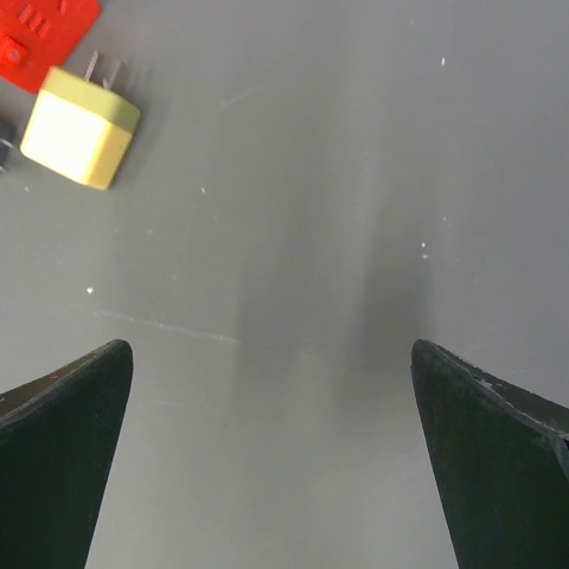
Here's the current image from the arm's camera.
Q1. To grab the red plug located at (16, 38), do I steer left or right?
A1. left

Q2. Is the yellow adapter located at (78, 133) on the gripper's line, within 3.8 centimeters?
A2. No.

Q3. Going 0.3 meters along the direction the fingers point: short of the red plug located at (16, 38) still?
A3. No.

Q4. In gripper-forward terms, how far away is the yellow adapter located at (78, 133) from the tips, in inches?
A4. 4.5

